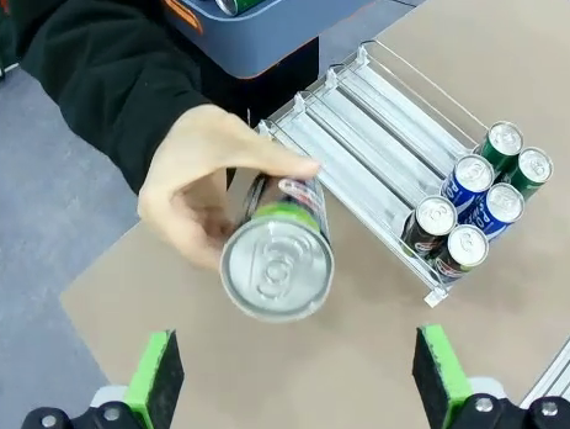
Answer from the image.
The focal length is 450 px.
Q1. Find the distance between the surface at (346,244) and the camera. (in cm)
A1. About 64.0 centimetres.

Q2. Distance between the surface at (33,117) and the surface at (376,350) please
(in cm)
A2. About 192.5 centimetres.

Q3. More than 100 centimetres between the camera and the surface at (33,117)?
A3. Yes.

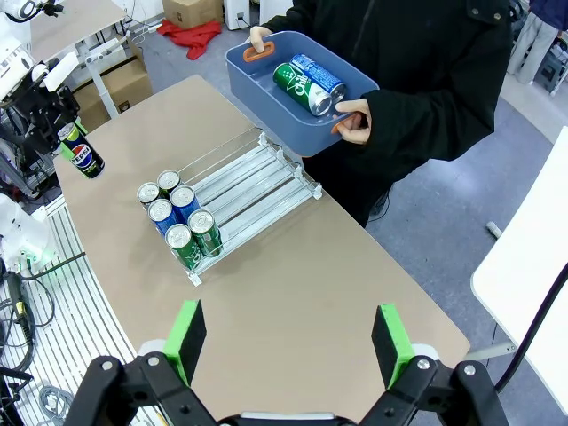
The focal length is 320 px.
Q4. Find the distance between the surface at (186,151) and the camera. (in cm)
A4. About 86.5 centimetres.

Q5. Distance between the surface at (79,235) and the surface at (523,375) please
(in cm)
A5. About 219.6 centimetres.

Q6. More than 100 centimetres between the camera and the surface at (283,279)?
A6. No.

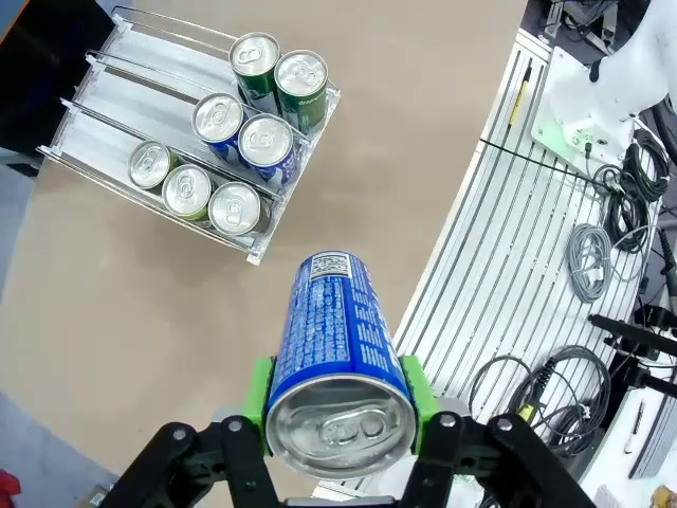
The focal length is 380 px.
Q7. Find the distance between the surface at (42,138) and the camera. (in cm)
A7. About 55.0 centimetres.

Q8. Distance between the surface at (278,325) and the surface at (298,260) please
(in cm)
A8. About 8.8 centimetres.

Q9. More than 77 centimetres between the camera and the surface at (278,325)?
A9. No.

